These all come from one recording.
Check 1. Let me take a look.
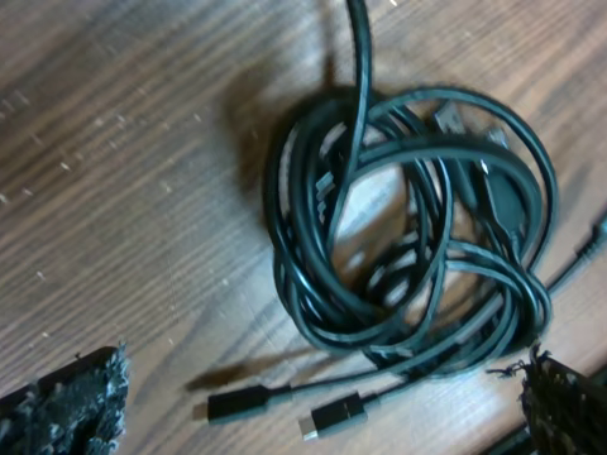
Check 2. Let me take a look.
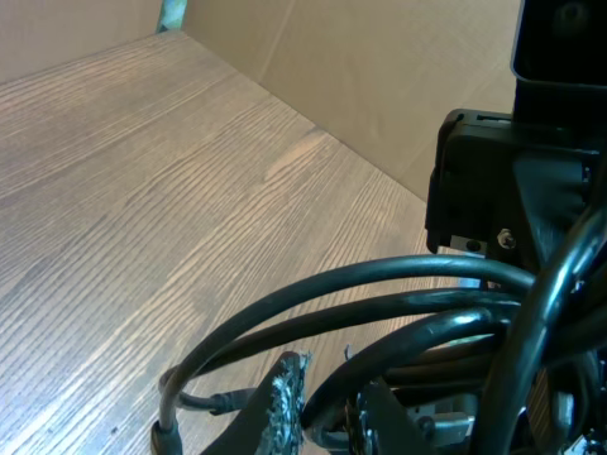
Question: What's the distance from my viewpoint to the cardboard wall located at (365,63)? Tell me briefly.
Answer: It's about 805 millimeters away.

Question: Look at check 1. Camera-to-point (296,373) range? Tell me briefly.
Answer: That's 188 millimeters.

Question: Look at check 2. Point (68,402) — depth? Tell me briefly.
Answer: Its depth is about 421 millimeters.

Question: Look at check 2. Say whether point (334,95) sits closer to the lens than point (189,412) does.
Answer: No.

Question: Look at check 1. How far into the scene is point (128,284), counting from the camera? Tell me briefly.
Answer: About 149 millimeters.

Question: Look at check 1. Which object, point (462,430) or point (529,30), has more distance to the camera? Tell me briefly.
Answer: Point (462,430) is the more distant one.

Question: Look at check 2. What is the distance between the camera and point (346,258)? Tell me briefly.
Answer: The camera is 711 millimeters from point (346,258).

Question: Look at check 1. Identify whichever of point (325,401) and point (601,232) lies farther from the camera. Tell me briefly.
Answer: Point (325,401), I'd say.

